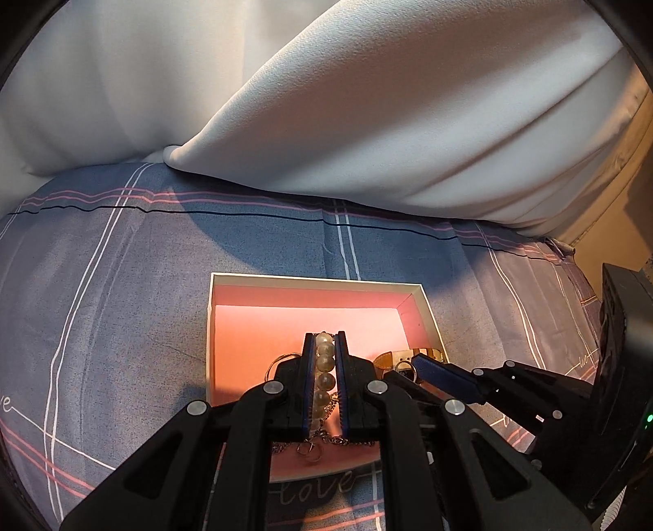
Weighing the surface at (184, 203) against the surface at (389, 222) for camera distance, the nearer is the surface at (184, 203).
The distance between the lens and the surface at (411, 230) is 0.355 m.
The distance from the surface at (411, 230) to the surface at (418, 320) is 0.163 m.
